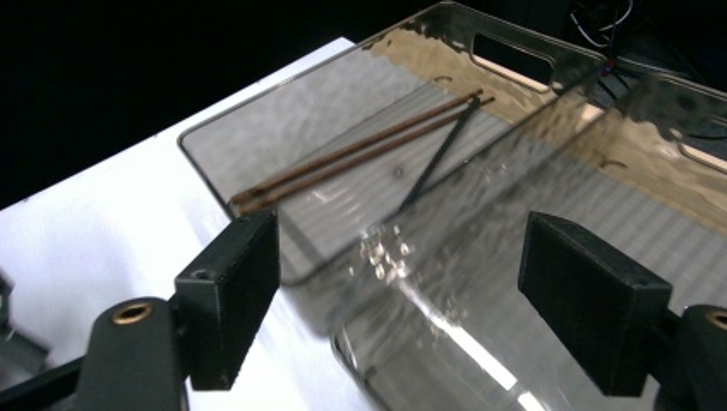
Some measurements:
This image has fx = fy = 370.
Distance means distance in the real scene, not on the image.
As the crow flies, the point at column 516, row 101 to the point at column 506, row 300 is 0.18 meters.
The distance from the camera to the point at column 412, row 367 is 0.21 meters.
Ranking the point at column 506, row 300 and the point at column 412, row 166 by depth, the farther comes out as the point at column 412, row 166.
